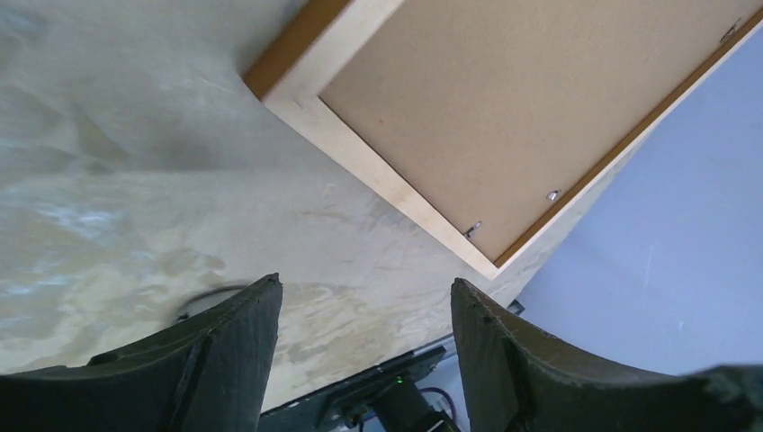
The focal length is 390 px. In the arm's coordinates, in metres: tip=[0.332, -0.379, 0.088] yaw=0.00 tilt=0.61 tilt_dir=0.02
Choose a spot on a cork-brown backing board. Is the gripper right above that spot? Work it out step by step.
Cork-brown backing board: pixel (494, 90)
Spot straight below the gripper: (287, 180)
Offset right in the picture ≈ 0.122 m
Offset up in the picture ≈ 0.017 m
Picture right, in the arm's axes = (cos(yaw), sin(yaw)) = (cos(0.00), sin(0.00)) = (1.000, 0.000)
Picture up, in the arm's axes = (-sin(yaw), cos(yaw)) = (0.000, 1.000)
Move = offset right × picture right + offset up × picture up = 0.122 × (1.000, 0.000) + 0.017 × (0.000, 1.000) = (0.122, 0.017) m
Target = tip + move = (0.332, -0.379) + (0.122, 0.017) = (0.454, -0.362) m
Distance to move = √(0.122² + 0.017²) = 0.123 m
Lined up (within 0.02 m)? 0.123 ≥ 0.02, so no
